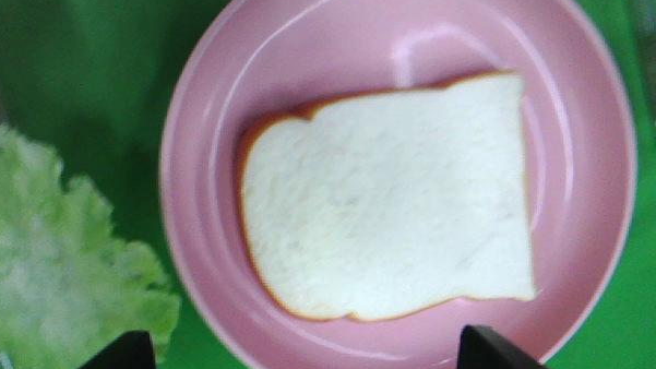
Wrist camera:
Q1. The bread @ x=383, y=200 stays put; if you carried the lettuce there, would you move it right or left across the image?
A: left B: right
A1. B

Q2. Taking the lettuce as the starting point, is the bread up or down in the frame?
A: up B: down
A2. A

